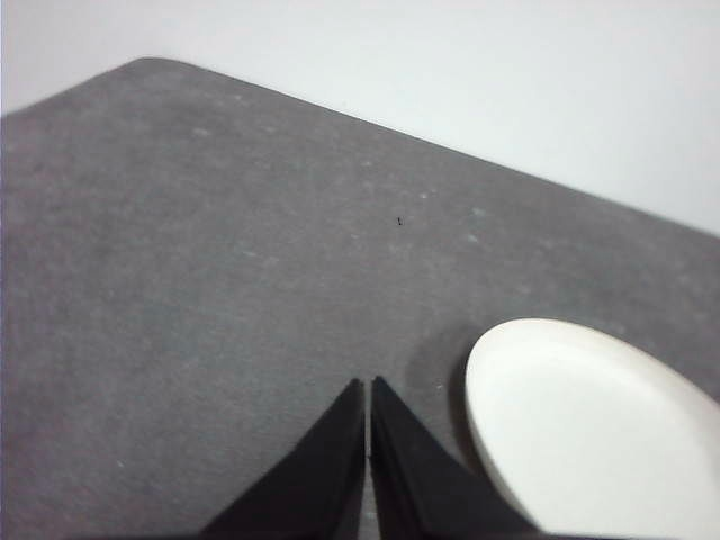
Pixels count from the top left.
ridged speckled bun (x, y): Not in the image.
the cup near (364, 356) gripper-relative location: No cup in view.
